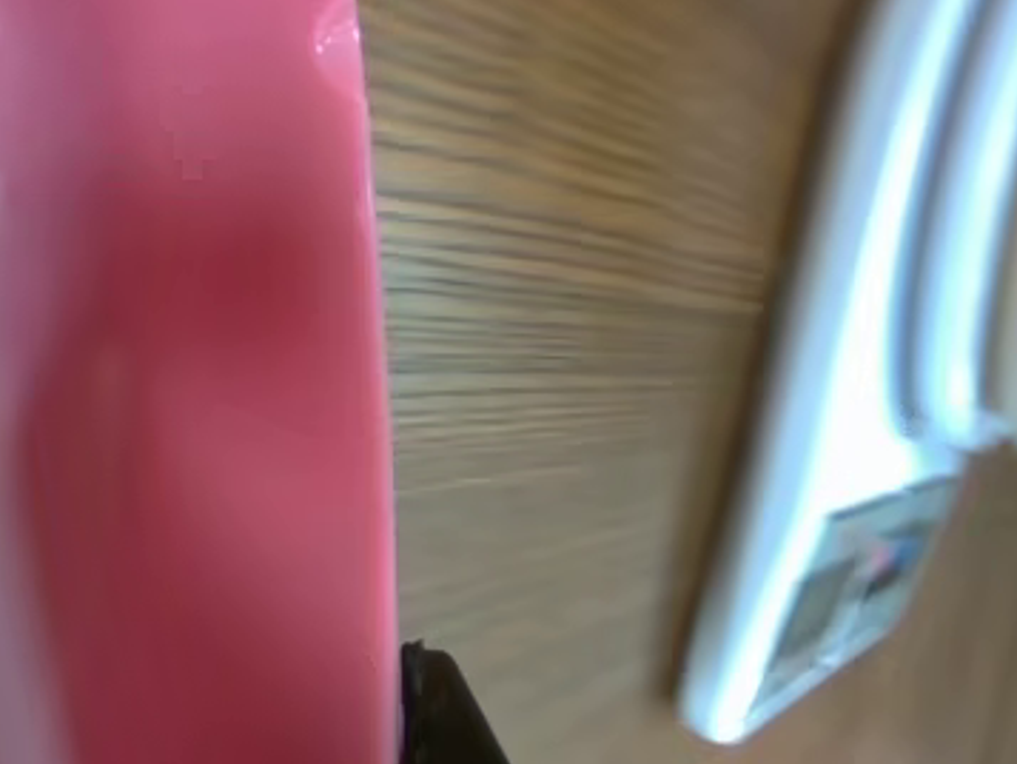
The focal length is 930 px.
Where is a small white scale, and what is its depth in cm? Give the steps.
Location: (870, 426)
Endpoints: (797, 272), (989, 324)
Span in the image = sqrt((989 - 797)^2 + (324 - 272)^2) = 199 px
True span: about 4.2 cm
Depth = focal length * true span / span in the image = 930 * 4.2 / 199 = 19.6 cm
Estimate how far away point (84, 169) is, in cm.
7.9
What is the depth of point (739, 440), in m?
0.215
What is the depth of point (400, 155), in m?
0.115
